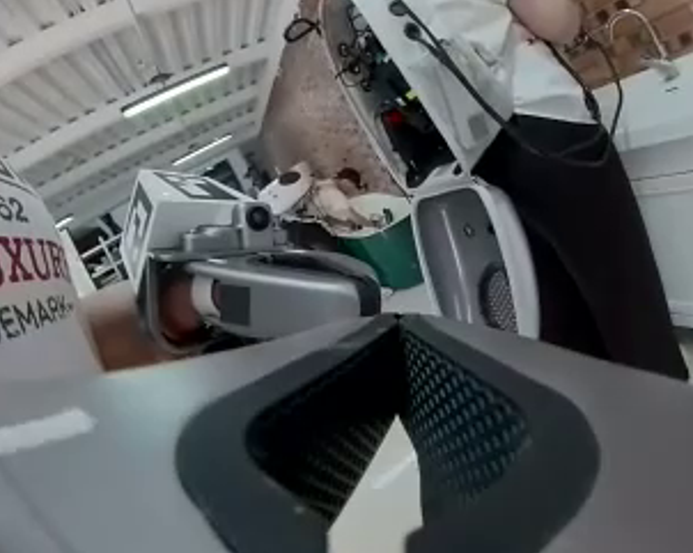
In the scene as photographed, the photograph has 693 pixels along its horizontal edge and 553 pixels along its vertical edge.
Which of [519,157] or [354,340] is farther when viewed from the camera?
[519,157]

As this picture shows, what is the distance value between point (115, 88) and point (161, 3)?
3.951 feet

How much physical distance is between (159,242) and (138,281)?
1.20 inches

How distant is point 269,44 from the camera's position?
10.078ft

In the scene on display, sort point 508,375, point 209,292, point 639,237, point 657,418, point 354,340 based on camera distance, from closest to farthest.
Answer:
point 657,418 → point 508,375 → point 354,340 → point 209,292 → point 639,237

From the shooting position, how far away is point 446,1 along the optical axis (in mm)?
436

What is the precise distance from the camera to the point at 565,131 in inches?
20.06

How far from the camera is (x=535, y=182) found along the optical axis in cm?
56.4

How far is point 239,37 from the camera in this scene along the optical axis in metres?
2.825

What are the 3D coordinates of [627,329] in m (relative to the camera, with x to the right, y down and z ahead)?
(0.576, 0.158, 0.624)

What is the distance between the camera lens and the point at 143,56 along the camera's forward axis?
7.935 ft

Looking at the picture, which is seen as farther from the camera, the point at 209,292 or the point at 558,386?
the point at 209,292

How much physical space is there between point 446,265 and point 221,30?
10.273 ft

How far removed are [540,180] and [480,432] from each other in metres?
0.612

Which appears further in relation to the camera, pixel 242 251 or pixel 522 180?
pixel 522 180

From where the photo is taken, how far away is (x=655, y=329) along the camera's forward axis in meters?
0.621

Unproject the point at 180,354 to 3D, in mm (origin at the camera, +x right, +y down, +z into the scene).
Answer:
(-98, 50, 214)

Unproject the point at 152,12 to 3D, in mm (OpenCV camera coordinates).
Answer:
(-1486, -1689, 1865)

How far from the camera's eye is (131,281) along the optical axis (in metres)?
0.222

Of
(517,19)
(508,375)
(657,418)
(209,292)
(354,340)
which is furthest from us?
(517,19)

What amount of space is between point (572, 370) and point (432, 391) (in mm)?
40

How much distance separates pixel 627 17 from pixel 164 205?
1270mm

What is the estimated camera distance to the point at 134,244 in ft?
0.718
